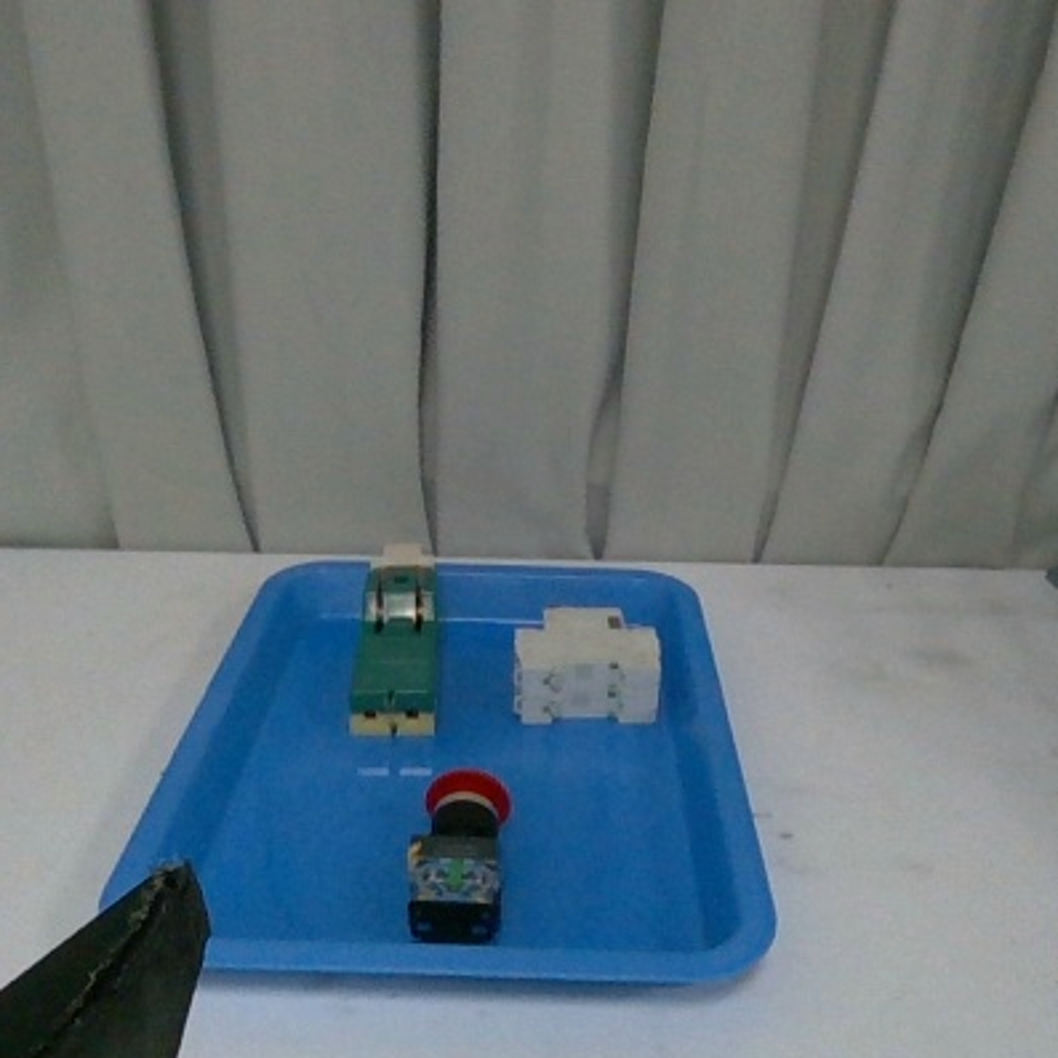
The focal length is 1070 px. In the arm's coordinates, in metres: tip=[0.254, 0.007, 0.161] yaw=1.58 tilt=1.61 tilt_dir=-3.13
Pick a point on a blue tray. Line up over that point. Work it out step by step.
Blue tray: pixel (294, 814)
Where the gripper would land: below the picture
Error right in the picture ≈ -0.110 m
Error up in the picture ≈ 0.335 m
Picture right, in the arm's axes = (cos(yaw), sin(yaw)) = (cos(1.58), sin(1.58)) = (-0.009, 1.000)
Picture up, in the arm's axes = (-sin(yaw), cos(yaw)) = (-1.000, -0.009)
Move = error right * picture right + error up * picture up = -0.110 * (-0.009, 1.000) + 0.335 * (-1.000, -0.009) = (-0.334, -0.113) m
Goal = tip + move = (0.254, 0.007) + (-0.334, -0.113) = (-0.080, -0.106) m
Distance to move = sqrt((-0.334)^2 + (-0.113)^2) = 0.353 m
Lined up to begin with (within 0.02 m)? 0.353 >= 0.02, so no
